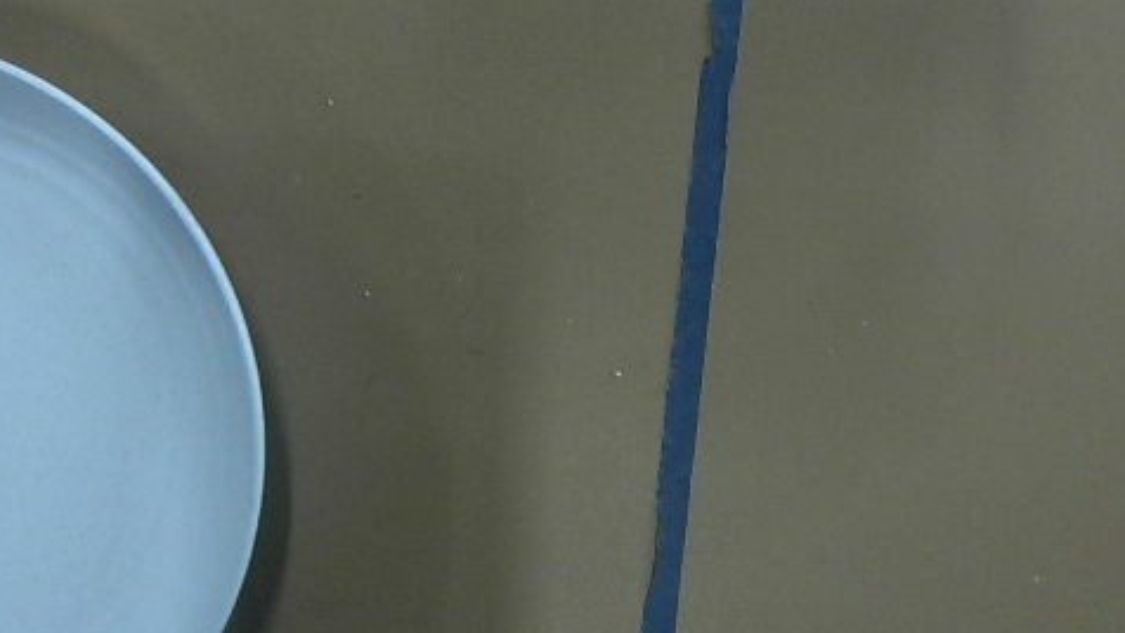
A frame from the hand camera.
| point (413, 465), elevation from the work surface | 0.00 metres |
